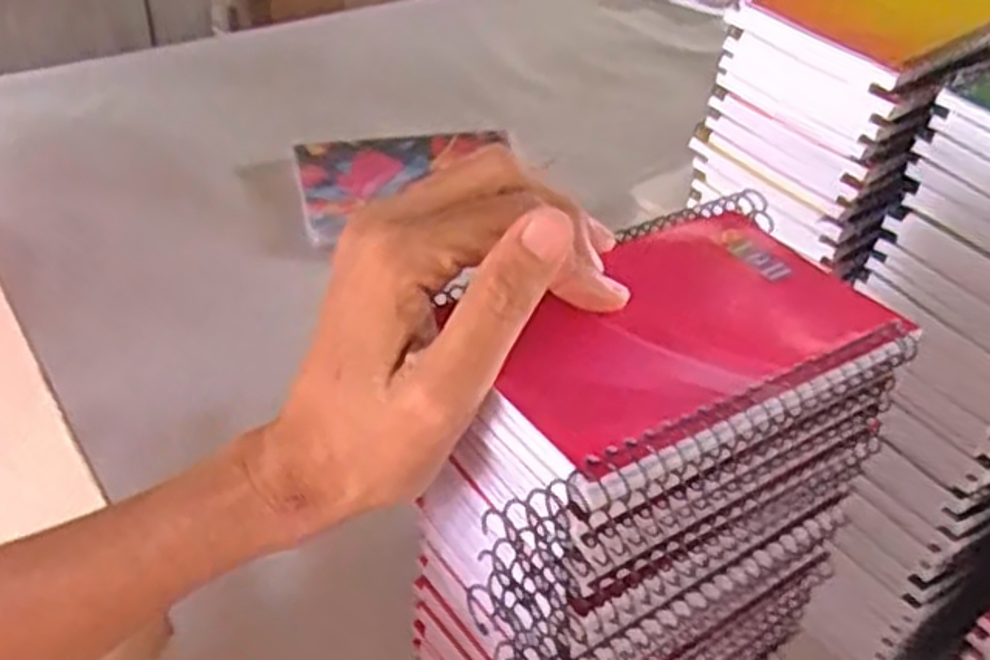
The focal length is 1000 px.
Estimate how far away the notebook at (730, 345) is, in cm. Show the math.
Opposite edges: (497, 389), (914, 332)
True span ≈ 12.8 cm
Span in pixels = √((914 − 497)² + (389 − 332)²) = 421 px
Distance = focal length × true span / span in pixels = 1000 × 12.8 / 421 = 30.4 cm
